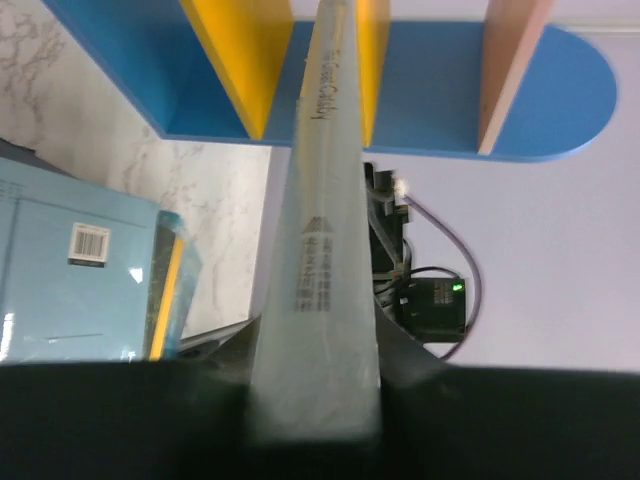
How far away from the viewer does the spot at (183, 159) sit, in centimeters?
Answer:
I'd estimate 56.9 centimeters.
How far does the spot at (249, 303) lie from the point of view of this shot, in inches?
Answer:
Close to 34.9 inches.
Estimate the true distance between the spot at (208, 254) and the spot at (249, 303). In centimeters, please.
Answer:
My estimate is 24.4 centimeters.
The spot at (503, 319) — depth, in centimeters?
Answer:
About 82.2 centimeters from the camera.
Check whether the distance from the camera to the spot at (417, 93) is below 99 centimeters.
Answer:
yes
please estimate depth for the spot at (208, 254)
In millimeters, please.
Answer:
It's about 674 millimeters away.
